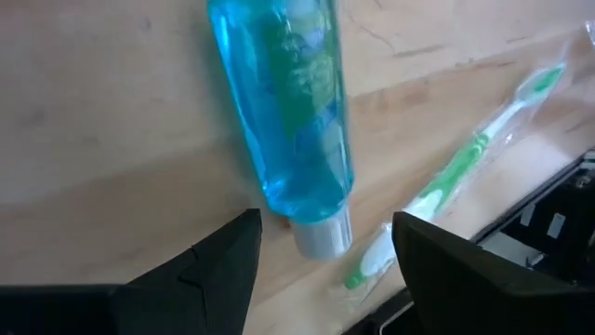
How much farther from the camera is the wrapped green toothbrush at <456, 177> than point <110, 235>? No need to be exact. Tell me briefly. 8 centimeters.
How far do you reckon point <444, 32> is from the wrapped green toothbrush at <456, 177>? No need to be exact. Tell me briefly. I get 8 centimeters.
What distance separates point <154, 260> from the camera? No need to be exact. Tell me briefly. Roughly 10 centimeters.
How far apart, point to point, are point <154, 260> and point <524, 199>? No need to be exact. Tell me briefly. Roughly 31 centimeters.
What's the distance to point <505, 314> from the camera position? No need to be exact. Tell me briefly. Estimated at 6 centimeters.
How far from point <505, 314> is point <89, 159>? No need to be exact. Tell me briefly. approx 10 centimeters
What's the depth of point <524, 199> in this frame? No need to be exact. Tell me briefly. It's about 27 centimeters away.
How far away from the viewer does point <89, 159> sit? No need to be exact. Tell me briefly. Estimated at 8 centimeters.
